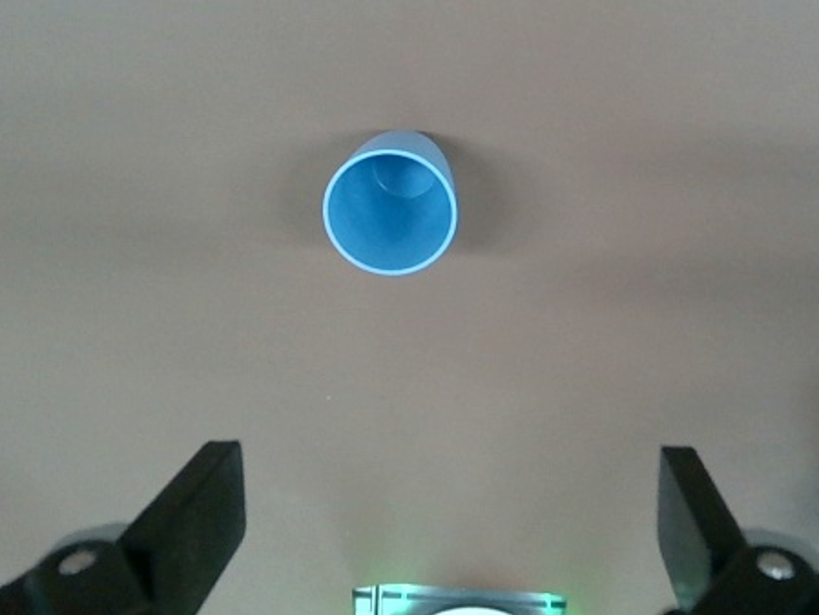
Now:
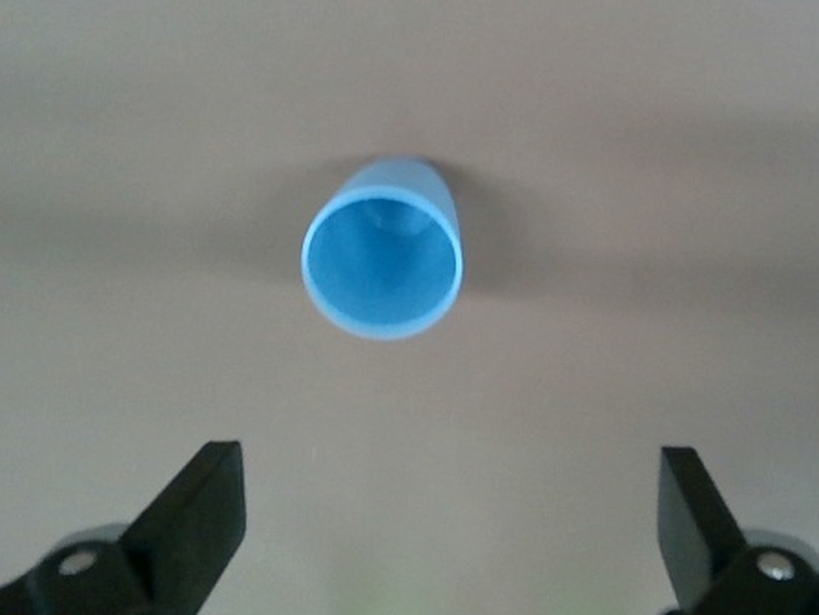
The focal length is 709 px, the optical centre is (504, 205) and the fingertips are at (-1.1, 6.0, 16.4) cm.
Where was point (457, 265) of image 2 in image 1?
[453, 214]
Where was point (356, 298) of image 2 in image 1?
[366, 244]
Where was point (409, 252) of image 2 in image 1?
[411, 211]
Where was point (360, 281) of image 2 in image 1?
[370, 231]
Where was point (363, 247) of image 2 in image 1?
[373, 203]
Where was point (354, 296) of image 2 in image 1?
[365, 242]
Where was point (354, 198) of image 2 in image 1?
[366, 156]
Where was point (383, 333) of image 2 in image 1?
[390, 271]
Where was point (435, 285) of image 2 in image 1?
[434, 236]
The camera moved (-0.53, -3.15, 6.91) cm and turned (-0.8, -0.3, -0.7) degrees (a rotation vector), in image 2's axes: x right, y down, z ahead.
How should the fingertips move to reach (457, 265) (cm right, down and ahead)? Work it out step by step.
Match in image 1: (453, 214)
Lens distortion: small
With the camera's turn undone = (453, 214) rotated by (0.8, 0.3, 0.7) degrees = (457, 203)
Disparity in y = 203 - 265 = -62 px
Pixels from centre = 203 - 205 = -2 px
Depth = (focal length × move down - pixels from centre × move ahead) / disparity = (709 × (-3.15) - (-2) × 6.91) / (-62) = (-2233.35 - (-13.82)) / (-62) = -2219.53 / (-62) = 35.8 cm
Right of the camera = (x - centre x) × depth / focal length = (457 - 504) × 35.8 / 709 = -2.4 cm
Down from the camera = (y - centre y) × depth / focal length = (265 - 205) × 35.8 / 709 = 3.0 cm
Offset = (right, down, depth) - fingertips = (-2.4, 3.0, 35.8) - (-1.1, 6.0, 16.4) = (-1.3, -3.0, 19.4) cm
Is that point where the fingertips would close? no
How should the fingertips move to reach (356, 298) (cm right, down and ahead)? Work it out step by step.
Match in image 1: (366, 244)
Lens distortion: small
With the camera's turn undone = (366, 244) rotated by (0.8, 0.3, 0.7) degrees = (370, 232)
Disparity in y = 232 - 298 = -66 px
Pixels from centre = 232 - 205 = 27 px
Depth = (focal length × move down - pixels from centre × move ahead) / disparity = (709 × (-3.15) - 27 × 6.91) / (-66) = (-2233.35 - 186.57) / (-66) = -2419.92 / (-66) = 36.7 cm
Right of the camera = (x - centre x) × depth / focal length = (356 - 504) × 36.7 / 709 = -7.7 cm
Down from the camera = (y - centre y) × depth / focal length = (298 - 205) × 36.7 / 709 = 4.8 cm
Offset = (right, down, depth) - fingertips = (-7.7, 4.8, 36.7) - (-1.1, 6.0, 16.4) = (-6.6, -1.2, 20.3) cm
Is that point where the fingertips would close? no
